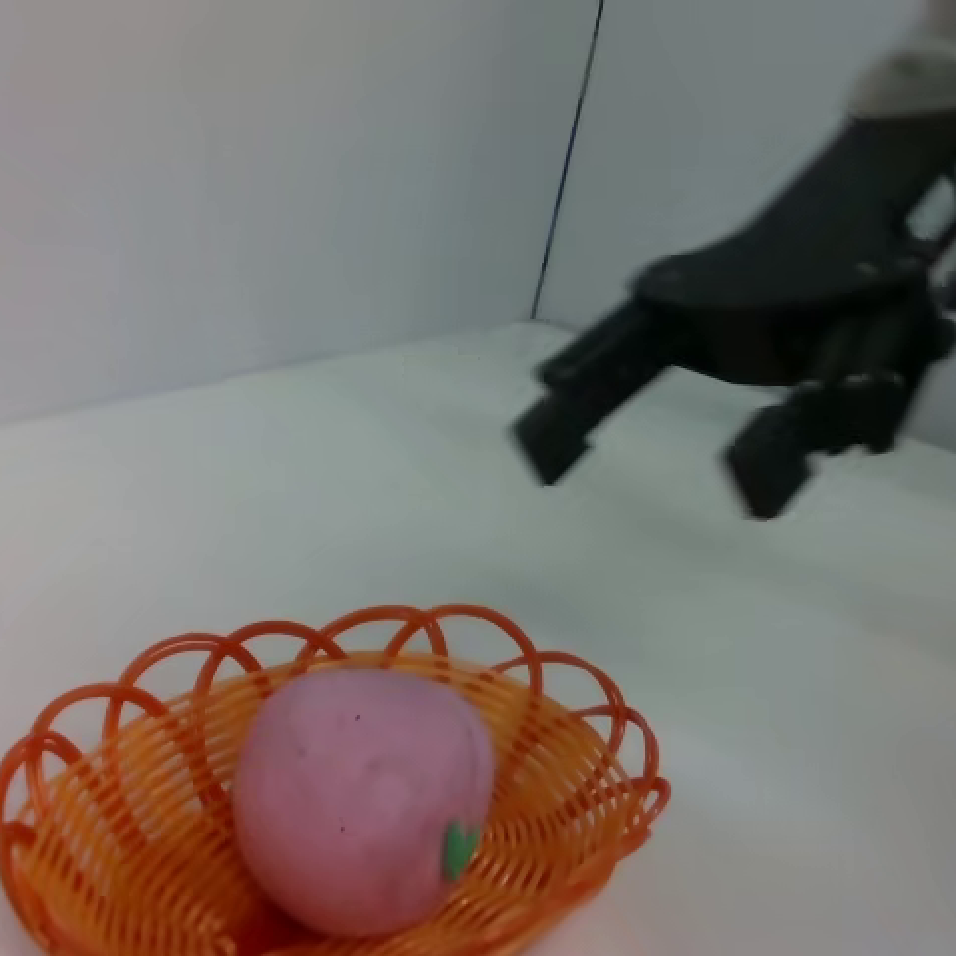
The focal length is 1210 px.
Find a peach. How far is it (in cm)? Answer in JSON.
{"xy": [365, 799], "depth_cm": 26.0}
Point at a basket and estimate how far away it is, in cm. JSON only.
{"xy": [142, 817], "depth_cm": 27.5}
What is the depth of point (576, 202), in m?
0.884
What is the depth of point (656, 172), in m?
0.849
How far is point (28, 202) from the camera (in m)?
0.504
